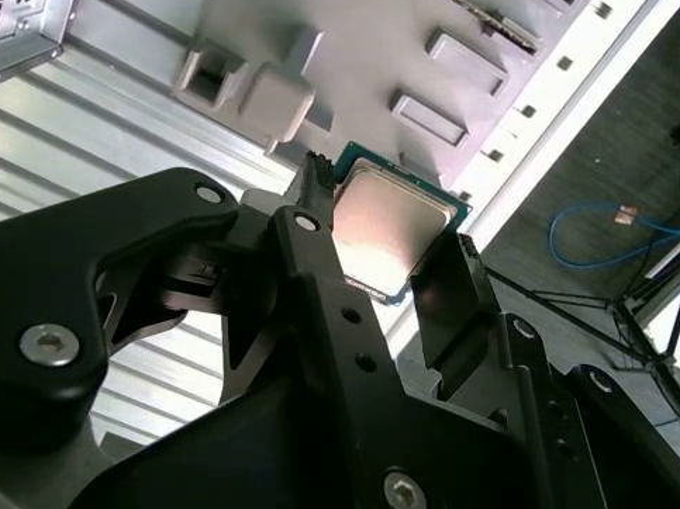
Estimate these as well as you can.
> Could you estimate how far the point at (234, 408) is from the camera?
Its depth is about 7.3 cm.
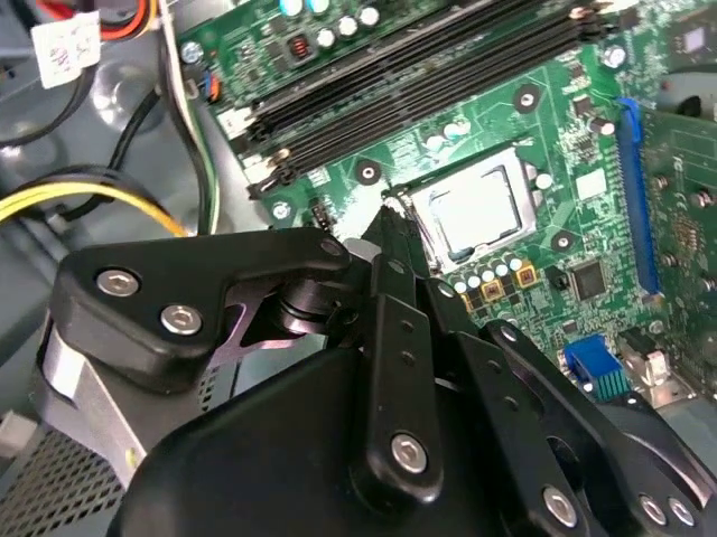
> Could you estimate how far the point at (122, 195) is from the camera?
Its depth is about 15.2 cm.
